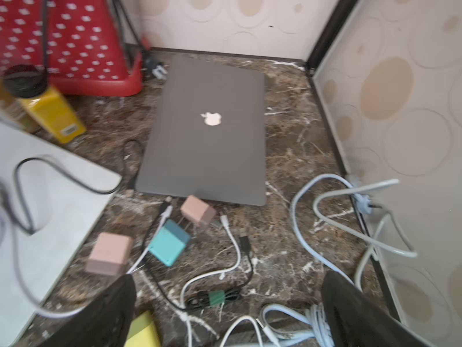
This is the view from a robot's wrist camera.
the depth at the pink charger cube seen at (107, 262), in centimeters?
24.4cm
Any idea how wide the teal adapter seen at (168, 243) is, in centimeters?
4.0cm
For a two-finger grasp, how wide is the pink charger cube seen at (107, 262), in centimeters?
4.5cm
